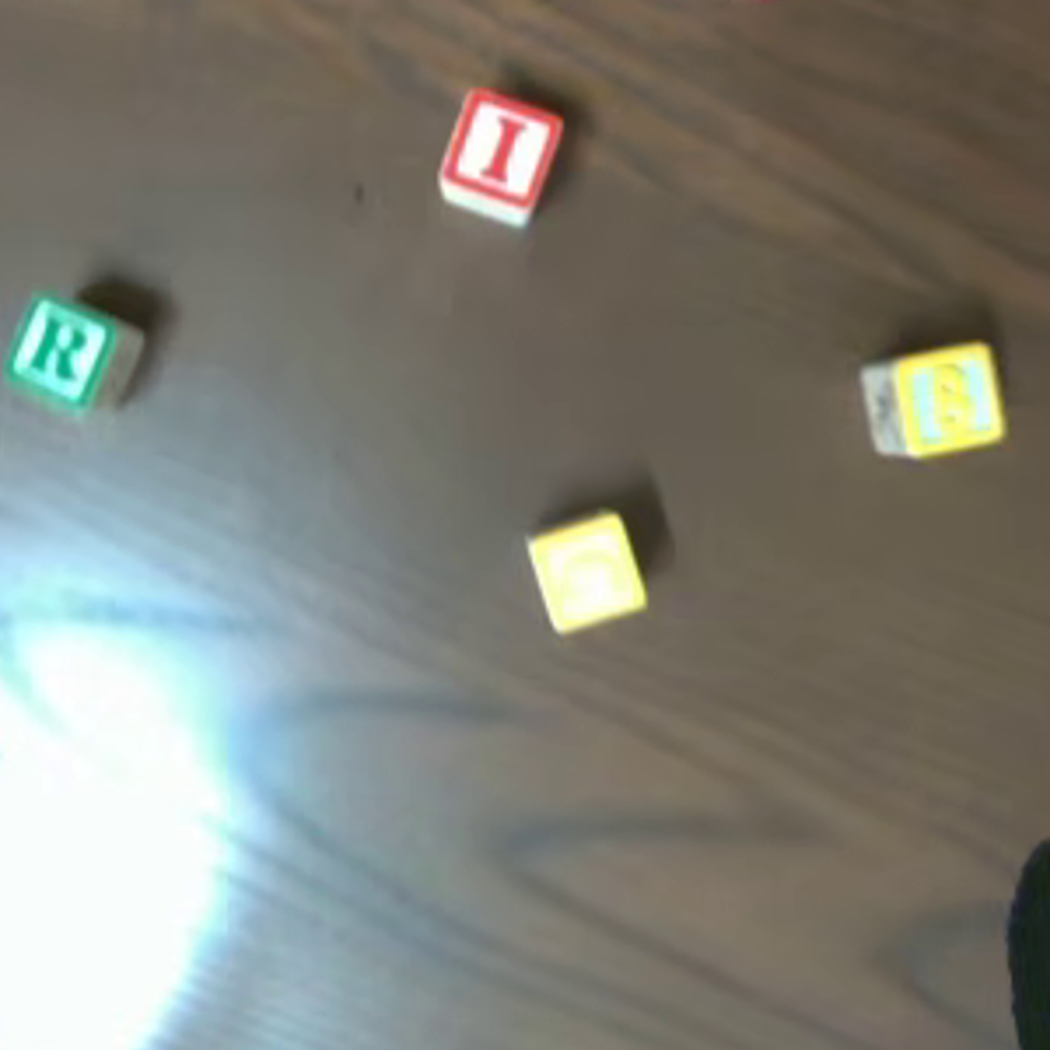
The z-distance from the camera to the cube seen at 75,362 is 355 mm.
In camera coordinates, the red-and-white block seen at 502,152 has a depth of 345 mm.
The Euclidean distance from the red-and-white block seen at 502,152 to the cube seen at 75,362 measures 147 mm.
The estimated width of the red-and-white block seen at 502,152 is 31 mm.
